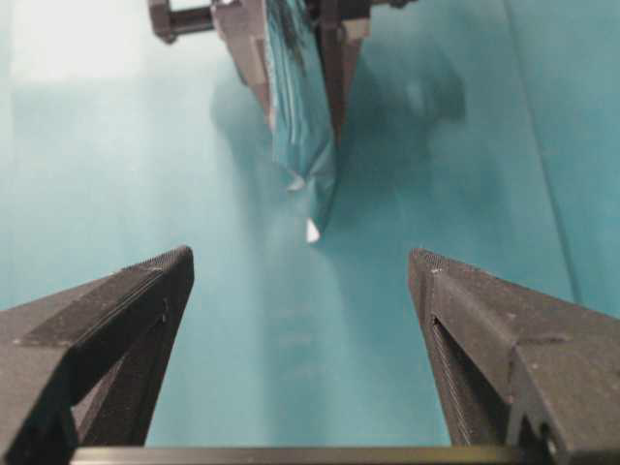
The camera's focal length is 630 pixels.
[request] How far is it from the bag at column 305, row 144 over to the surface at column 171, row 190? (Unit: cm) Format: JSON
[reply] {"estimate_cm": 18.0}
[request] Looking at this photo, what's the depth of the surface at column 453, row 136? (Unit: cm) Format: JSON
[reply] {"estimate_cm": 40.0}
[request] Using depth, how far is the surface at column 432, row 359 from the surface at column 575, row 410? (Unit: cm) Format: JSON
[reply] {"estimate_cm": 5.8}
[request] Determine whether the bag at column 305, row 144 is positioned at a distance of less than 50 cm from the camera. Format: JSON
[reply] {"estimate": true}
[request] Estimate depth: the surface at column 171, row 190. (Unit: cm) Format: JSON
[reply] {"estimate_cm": 39.6}
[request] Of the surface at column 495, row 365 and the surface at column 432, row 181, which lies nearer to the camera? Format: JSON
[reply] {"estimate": "surface at column 495, row 365"}
